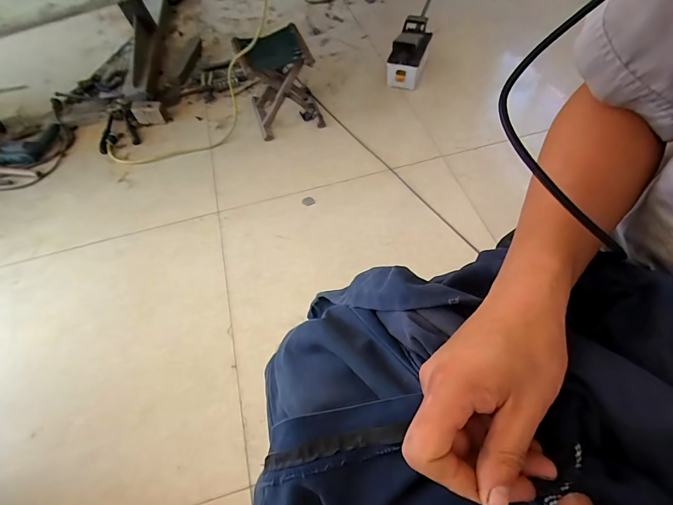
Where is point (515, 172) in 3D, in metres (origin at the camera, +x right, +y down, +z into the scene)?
(0.622, -0.278, 1.214)

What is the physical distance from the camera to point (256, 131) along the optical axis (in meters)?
1.444

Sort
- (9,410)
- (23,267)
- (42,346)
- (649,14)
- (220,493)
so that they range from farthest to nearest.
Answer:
(23,267)
(42,346)
(9,410)
(220,493)
(649,14)

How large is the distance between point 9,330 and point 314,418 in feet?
4.020

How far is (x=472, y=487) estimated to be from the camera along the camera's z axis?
0.190 metres

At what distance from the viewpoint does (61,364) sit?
3.227 feet

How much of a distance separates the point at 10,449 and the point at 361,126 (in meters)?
1.414

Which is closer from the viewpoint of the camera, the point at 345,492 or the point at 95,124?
the point at 345,492

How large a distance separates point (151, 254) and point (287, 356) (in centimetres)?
91.5

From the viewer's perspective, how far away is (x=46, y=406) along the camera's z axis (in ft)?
2.906

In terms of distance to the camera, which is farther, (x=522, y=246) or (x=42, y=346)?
(x=42, y=346)

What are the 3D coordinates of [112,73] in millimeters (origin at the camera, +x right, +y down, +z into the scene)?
(-1053, -843, 1724)

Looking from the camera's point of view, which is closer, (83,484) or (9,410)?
(83,484)

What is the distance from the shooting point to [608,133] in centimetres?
25.5

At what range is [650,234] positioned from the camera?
0.912 ft

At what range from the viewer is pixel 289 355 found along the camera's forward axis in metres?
0.391

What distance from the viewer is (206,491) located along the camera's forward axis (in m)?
0.778

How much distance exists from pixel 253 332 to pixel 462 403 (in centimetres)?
84.2

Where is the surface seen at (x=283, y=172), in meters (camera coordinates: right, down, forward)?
(-0.192, -0.290, 1.306)

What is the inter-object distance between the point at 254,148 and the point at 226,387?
89.2 centimetres

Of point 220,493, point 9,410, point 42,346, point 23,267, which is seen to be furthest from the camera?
point 23,267

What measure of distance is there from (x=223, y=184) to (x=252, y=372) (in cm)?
70.2

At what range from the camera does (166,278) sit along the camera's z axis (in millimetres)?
1075
